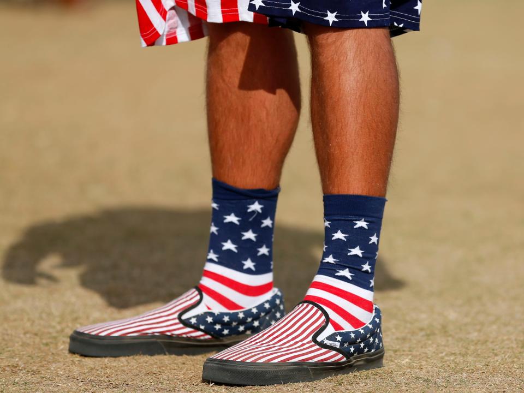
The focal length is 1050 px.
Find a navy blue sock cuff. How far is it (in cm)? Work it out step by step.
Location: (242, 192)
Edge pixels: (213, 190), (278, 195)
Size in the image = sqrt((278 - 213)**2 + (195 - 190)**2) = 65 px
Actual size ~ 9.0 cm
Depth = focal length * actual size / size in the image = 1050 * 9.0 / 65 = 145.4 cm
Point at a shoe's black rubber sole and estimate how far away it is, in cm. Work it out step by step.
Location: (284, 371)
Edge pixels: (202, 376), (380, 364)
Size in the image = sqrt((380 - 202)**2 + (376 - 364)**2) = 178 px
Actual size ~ 21.8 cm
Depth = focal length * actual size / size in the image = 1050 * 21.8 / 178 = 128.6 cm
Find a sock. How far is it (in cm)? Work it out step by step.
Location: (348, 259)
Edge pixels: (340, 329), (355, 195)
Size in the image = sqrt((355 - 340)**2 + (329 - 195)**2) = 135 px
Actual size ~ 17.1 cm
Depth = focal length * actual size / size in the image = 1050 * 17.1 / 135 = 133.0 cm
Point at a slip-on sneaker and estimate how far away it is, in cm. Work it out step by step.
Location: (177, 329)
Edge pixels: (69, 345), (284, 313)
Size in the image = sqrt((284 - 69)**2 + (345 - 313)**2) = 217 px
Actual size ~ 29.8 cm
Depth = focal length * actual size / size in the image = 1050 * 29.8 / 217 = 144.2 cm
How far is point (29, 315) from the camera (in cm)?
159.8
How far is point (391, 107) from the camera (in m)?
1.32
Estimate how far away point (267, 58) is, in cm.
143.4
